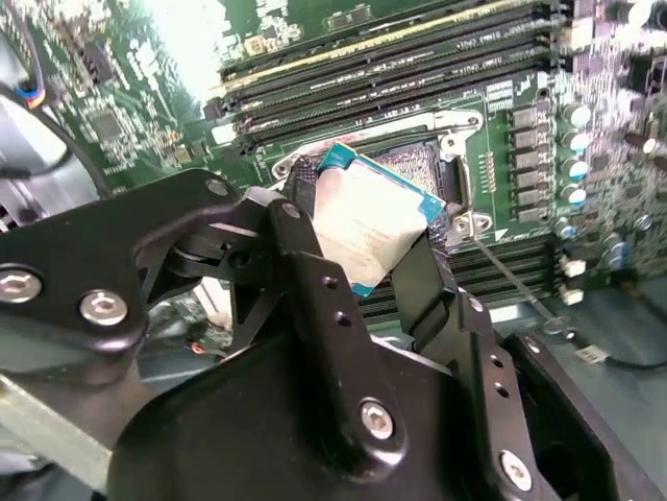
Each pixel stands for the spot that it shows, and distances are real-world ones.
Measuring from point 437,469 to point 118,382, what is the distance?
0.171 ft

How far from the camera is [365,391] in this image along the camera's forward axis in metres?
0.065

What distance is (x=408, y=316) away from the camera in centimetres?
13.7

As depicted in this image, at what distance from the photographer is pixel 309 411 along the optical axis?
66mm

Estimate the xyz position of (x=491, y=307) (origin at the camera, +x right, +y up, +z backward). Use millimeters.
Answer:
(97, -36, -251)

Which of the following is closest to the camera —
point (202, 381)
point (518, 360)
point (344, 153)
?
point (202, 381)

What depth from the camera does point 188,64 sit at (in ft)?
0.594

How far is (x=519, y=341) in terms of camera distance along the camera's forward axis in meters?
0.112

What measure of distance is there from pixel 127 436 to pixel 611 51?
0.217 metres

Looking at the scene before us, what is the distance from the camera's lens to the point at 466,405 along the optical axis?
0.080 meters

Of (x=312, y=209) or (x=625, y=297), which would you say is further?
(x=625, y=297)

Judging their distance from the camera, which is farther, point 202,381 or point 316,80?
point 316,80

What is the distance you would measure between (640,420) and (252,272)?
18.6 cm

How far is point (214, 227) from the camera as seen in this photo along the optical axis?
9.7 centimetres

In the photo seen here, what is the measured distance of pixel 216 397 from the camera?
60mm

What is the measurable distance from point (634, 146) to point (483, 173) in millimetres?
71

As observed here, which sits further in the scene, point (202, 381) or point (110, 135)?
point (110, 135)

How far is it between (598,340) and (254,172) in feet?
0.653

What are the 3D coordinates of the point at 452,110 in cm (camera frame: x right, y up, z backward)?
(5.5, 6.3, -18.8)

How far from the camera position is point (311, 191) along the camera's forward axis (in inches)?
5.02

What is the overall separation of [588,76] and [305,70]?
0.123 metres

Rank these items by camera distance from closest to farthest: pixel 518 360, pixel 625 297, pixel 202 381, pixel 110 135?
1. pixel 202 381
2. pixel 518 360
3. pixel 110 135
4. pixel 625 297

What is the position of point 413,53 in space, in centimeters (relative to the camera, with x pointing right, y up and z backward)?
(3.4, 8.2, -17.3)
